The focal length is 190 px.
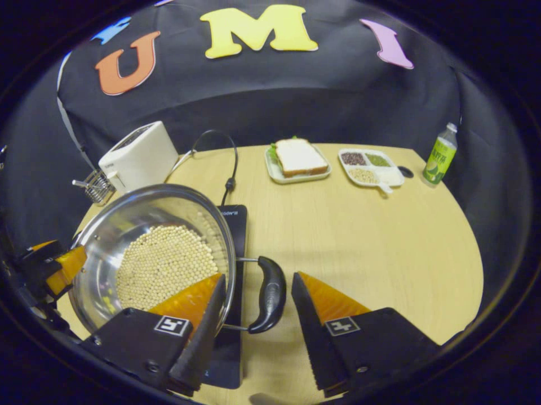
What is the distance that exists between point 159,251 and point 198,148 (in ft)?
1.633

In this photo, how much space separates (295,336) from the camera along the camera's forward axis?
18.7 cm

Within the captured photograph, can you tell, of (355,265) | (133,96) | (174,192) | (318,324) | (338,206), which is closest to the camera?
(318,324)

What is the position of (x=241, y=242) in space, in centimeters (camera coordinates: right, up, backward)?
(-4.1, -6.4, -25.0)

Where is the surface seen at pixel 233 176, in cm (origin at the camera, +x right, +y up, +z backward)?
(-9.1, 7.2, -43.4)

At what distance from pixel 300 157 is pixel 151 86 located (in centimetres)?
58.1

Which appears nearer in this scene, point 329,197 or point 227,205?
point 227,205

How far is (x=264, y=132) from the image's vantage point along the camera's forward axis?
61.2 centimetres

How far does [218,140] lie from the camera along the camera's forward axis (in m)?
0.602

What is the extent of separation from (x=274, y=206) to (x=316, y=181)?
0.420 ft

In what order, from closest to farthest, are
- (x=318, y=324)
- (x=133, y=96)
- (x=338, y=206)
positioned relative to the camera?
(x=318, y=324) → (x=338, y=206) → (x=133, y=96)

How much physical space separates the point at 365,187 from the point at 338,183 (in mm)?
68

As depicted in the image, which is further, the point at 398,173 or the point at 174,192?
the point at 398,173

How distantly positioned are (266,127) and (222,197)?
368 mm

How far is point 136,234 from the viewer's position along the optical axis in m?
0.236

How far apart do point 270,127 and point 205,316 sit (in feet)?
2.108

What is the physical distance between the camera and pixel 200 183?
0.434 m

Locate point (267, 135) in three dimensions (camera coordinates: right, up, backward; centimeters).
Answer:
(-0.8, 27.7, -62.3)

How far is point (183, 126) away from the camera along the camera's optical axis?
556 millimetres

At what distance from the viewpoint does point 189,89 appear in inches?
17.71

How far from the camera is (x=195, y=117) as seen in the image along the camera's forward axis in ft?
1.762

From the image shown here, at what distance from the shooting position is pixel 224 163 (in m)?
0.491

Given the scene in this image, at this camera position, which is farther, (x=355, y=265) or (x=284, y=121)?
(x=284, y=121)
